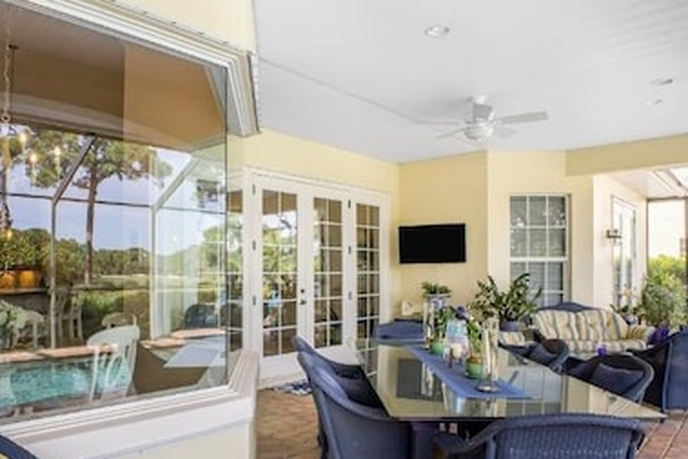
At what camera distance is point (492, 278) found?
7271 millimetres

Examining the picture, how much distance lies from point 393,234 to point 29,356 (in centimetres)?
578

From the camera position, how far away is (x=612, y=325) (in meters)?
6.83

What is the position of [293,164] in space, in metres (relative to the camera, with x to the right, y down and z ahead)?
(-0.65, -0.77, 6.19)

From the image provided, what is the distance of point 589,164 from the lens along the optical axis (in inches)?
292

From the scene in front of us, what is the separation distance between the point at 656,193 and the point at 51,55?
11.3 metres

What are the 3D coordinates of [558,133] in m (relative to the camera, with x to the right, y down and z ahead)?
(2.45, -1.11, 6.65)

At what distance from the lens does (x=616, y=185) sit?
879 centimetres

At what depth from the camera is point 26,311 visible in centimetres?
398

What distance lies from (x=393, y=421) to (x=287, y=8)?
252 centimetres

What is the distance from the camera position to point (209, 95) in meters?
3.25

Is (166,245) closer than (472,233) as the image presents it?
Yes

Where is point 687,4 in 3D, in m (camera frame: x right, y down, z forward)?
(2.05, -1.36, 3.62)

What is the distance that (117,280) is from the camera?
444 centimetres

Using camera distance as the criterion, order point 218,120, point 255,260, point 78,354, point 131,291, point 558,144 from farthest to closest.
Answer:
point 558,144, point 255,260, point 131,291, point 218,120, point 78,354

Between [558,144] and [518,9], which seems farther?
[558,144]

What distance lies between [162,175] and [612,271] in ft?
22.9

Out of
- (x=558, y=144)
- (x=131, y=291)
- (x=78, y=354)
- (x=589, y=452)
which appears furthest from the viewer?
(x=558, y=144)

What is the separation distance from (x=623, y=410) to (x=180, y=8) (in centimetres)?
264

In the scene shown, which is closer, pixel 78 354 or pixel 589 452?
pixel 589 452

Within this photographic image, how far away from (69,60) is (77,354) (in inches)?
72.4

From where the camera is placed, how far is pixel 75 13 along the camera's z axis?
2.09 m

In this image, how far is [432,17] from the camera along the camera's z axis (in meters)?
3.55
